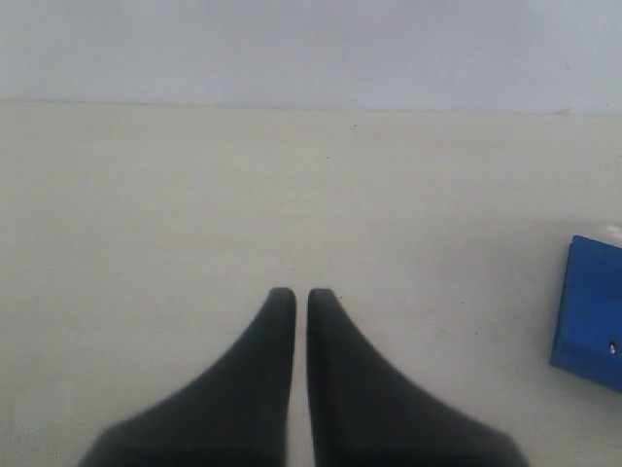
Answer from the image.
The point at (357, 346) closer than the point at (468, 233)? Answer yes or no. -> Yes.
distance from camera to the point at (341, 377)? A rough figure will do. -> 8 centimeters.
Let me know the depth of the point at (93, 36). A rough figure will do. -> 61 centimeters.
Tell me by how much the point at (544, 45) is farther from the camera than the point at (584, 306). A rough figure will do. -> 27 centimeters.
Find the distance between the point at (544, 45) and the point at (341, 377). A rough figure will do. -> 67 centimeters.
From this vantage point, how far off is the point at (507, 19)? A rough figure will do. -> 60 centimeters.
